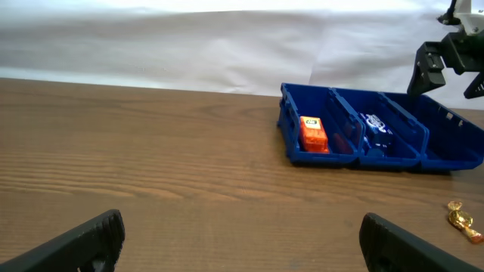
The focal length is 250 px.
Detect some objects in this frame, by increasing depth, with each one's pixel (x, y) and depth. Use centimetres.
- gold wrapped candy: [461, 220]; 31.2 cm
- blue plastic bin: [411, 136]; 38.8 cm
- orange packet: [313, 137]; 39.1 cm
- blue plastic bin: [343, 128]; 40.4 cm
- blue plastic bin: [454, 143]; 41.0 cm
- blue packet: [378, 140]; 41.1 cm

